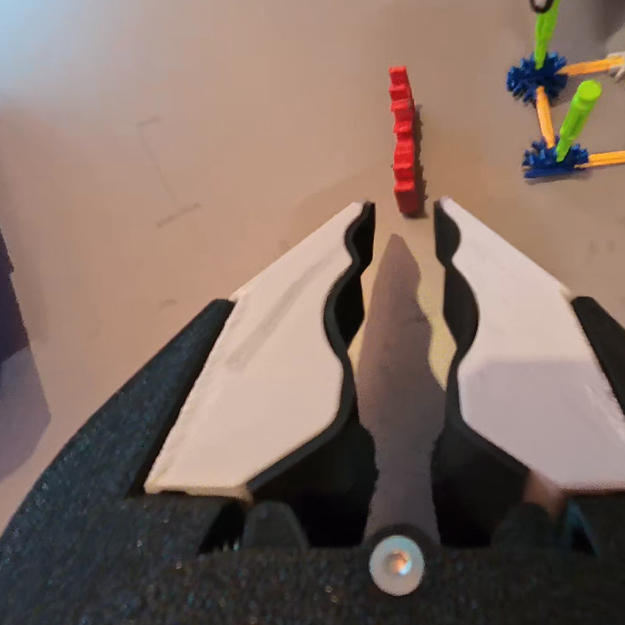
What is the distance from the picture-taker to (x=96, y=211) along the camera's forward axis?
218 mm

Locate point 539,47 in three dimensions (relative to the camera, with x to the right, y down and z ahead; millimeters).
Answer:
(78, -92, 146)

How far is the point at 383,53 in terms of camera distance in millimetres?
188

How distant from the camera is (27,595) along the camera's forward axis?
64 millimetres

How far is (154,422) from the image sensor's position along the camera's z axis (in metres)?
0.079

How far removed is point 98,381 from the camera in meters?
0.203

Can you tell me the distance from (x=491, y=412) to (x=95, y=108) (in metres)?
0.226

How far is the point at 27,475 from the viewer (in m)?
0.205

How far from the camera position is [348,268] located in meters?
0.103

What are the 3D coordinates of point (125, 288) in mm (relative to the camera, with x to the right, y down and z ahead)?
(-70, -12, 207)

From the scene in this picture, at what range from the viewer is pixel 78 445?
78 mm

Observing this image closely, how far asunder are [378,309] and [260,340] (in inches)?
3.46

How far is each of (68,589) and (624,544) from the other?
6.3 cm

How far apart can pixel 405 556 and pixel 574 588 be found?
0.059ft

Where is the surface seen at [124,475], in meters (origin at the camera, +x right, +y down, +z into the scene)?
(-0.023, 0.021, 0.073)

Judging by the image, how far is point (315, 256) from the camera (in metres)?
0.108
